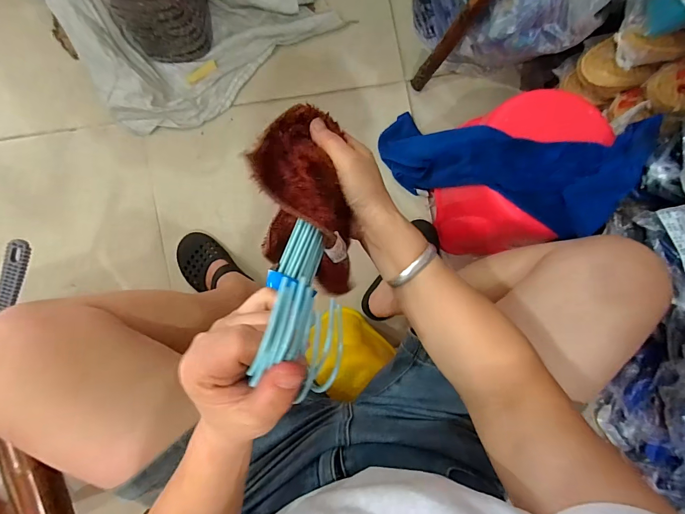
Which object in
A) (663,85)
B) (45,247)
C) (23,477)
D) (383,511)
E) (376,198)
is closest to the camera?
(383,511)

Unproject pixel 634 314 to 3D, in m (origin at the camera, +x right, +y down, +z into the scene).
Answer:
(0.335, 0.066, 0.413)

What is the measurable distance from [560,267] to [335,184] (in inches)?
12.58

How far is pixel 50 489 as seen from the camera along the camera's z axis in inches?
18.03

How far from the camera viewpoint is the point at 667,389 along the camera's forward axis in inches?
23.14

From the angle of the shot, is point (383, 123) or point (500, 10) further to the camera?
point (383, 123)

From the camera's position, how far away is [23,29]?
30.32 inches

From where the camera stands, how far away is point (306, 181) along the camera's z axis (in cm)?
30.5

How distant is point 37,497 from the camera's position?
1.492ft

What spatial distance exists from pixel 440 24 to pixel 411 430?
2.576 ft

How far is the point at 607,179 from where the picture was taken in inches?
23.36

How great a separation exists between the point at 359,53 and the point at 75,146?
0.648 meters

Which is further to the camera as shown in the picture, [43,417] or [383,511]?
[43,417]

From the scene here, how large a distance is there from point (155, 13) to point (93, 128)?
287mm

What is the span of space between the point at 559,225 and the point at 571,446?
0.442 metres

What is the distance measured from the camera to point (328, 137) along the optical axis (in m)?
0.335

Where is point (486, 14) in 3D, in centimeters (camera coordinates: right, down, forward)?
(25.9, -43.5, 64.6)

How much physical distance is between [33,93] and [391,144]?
2.513ft

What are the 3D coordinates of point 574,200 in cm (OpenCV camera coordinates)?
(38.0, -9.3, 59.0)

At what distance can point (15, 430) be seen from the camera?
0.331 m

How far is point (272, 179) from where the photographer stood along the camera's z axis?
29.7cm

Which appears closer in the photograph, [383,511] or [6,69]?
[383,511]

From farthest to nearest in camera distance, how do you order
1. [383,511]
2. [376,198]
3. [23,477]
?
[23,477] > [376,198] > [383,511]
